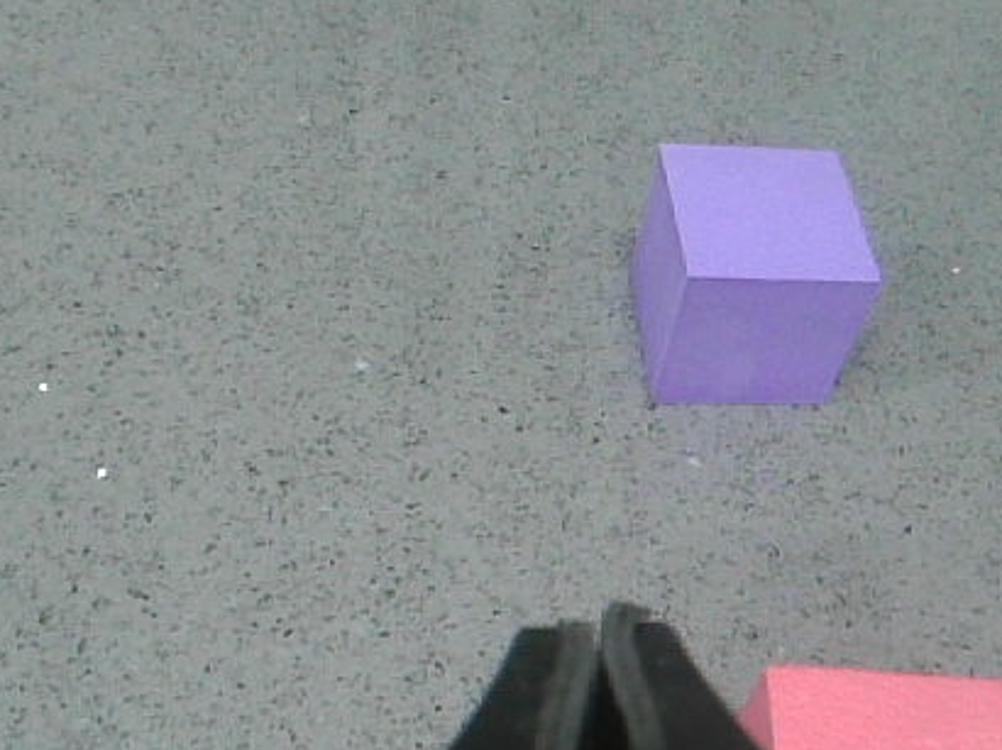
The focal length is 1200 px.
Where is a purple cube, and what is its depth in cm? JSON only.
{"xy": [753, 267], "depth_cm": 35.6}
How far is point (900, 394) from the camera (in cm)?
41.4
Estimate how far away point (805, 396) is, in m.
0.402
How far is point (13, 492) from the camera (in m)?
0.344
